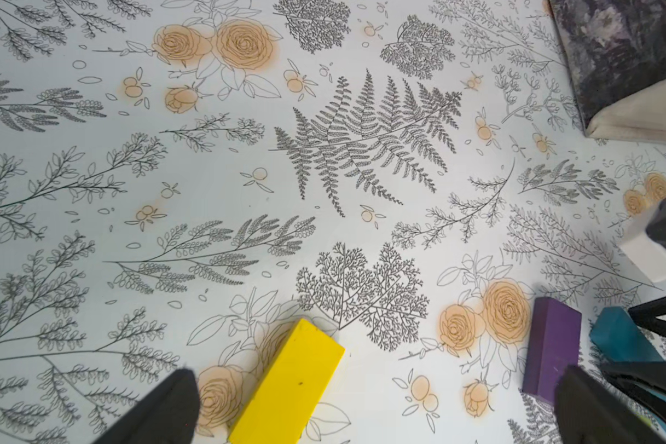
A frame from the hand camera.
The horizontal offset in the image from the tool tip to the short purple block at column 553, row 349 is 0.121 m to the right.
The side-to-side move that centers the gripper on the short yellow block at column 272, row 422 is 0.048 m to the left.
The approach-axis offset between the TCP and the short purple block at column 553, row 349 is 0.107 m.
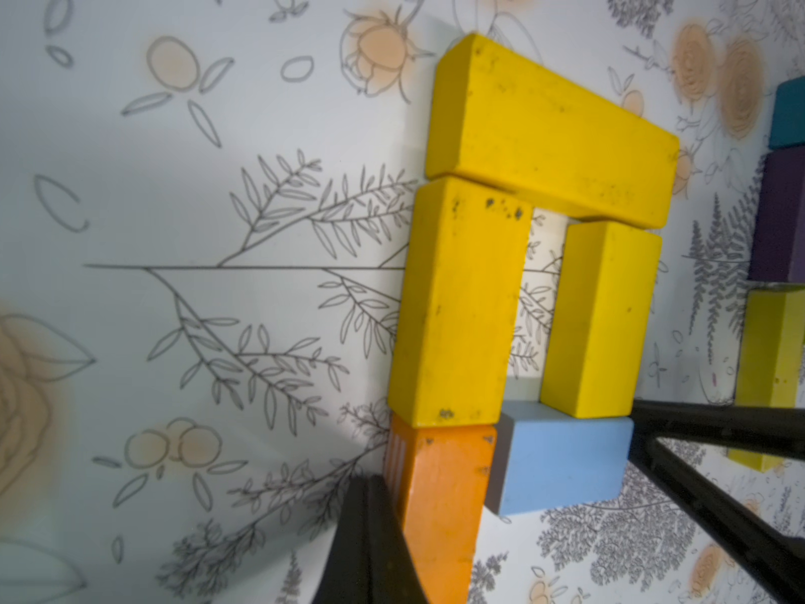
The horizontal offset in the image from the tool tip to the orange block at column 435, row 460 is 0.019 m to the right.
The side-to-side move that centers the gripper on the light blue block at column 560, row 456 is 0.063 m to the right.
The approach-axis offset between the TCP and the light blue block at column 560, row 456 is 0.013 m.
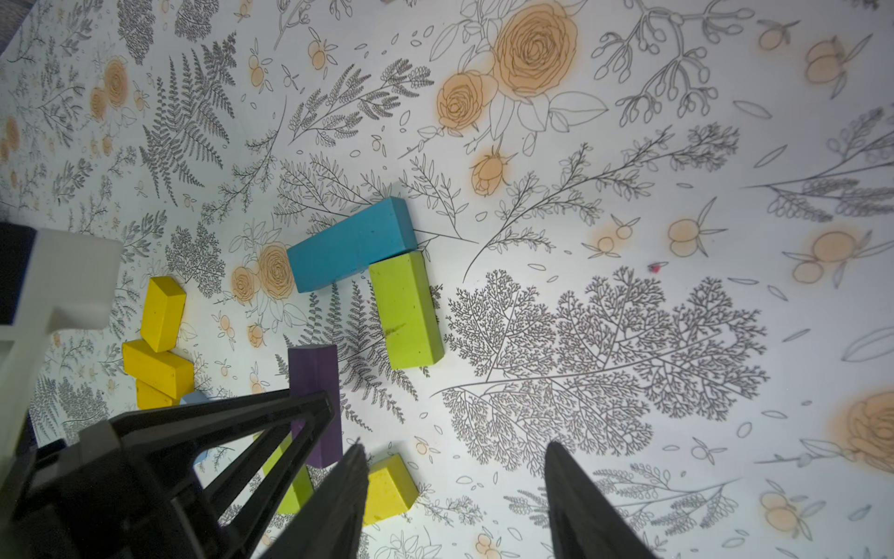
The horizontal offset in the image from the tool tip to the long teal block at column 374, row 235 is 0.046 m to the left.
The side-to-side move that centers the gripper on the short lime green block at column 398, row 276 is 0.031 m to the left.
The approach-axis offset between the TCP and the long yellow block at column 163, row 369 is 0.161 m.
